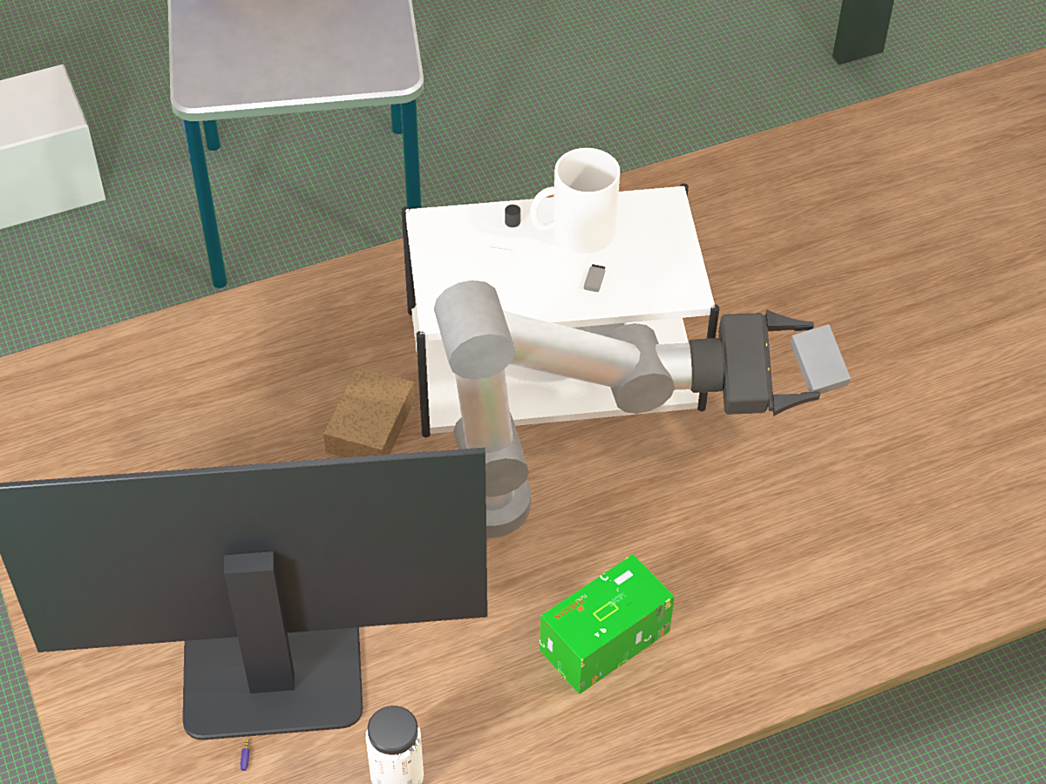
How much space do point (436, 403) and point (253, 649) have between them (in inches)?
19.94

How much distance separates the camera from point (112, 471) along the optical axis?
8.171 feet

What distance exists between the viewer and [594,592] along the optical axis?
227.5 centimetres

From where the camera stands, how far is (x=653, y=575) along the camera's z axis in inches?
90.24

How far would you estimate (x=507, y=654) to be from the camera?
7.601 feet

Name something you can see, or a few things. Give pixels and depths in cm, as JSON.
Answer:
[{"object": "jar", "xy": [394, 746], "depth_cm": 209.6}, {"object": "block", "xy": [820, 360], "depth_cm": 236.7}]

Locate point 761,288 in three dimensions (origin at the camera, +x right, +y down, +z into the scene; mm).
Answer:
(352, -152, 2709)

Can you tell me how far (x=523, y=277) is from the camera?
2432mm

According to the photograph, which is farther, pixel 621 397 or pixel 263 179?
pixel 263 179

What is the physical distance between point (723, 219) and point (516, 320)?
2.322ft

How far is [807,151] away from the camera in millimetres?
2892

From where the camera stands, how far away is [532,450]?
8.262 ft

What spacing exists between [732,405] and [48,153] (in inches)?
67.64

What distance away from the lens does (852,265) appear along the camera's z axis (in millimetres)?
2740

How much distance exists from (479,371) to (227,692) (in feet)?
1.692

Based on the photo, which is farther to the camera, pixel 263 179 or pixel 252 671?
pixel 263 179

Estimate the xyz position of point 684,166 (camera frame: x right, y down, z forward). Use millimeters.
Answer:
(252, -352, 2868)
